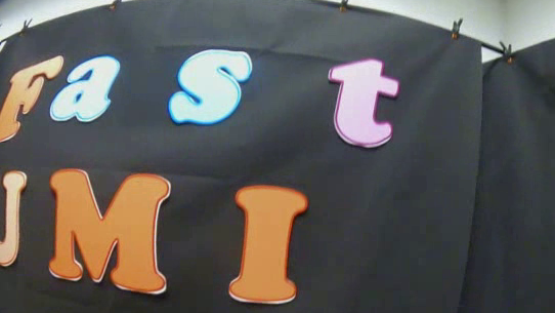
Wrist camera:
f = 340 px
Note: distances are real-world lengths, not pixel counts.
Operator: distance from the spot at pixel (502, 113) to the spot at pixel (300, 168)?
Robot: About 0.447 meters.
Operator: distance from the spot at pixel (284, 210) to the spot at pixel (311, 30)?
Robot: About 0.379 meters.
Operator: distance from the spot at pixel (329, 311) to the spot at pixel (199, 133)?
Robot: About 0.434 meters.
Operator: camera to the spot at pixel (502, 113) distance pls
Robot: About 0.578 meters.
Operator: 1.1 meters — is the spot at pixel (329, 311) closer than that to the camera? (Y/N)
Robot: Y.
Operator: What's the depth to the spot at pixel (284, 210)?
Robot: About 0.545 meters.
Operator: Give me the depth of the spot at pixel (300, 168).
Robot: About 0.550 meters.
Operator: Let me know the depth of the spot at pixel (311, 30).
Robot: About 0.584 meters.
